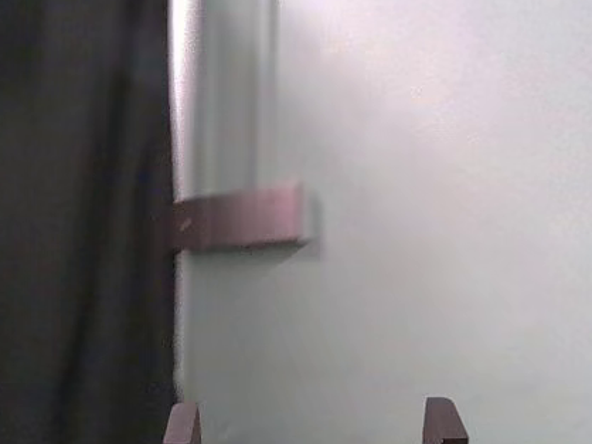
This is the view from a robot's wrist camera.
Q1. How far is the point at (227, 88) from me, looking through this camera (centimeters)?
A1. 95.2 cm.

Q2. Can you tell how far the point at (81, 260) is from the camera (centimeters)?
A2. 87.7 cm.

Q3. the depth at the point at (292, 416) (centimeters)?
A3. 82.2 cm.

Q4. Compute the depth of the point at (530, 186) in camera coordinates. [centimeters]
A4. 68.4 cm.

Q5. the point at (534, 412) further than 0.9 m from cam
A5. No.

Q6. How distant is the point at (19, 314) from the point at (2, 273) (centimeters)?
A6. 6.6 cm.

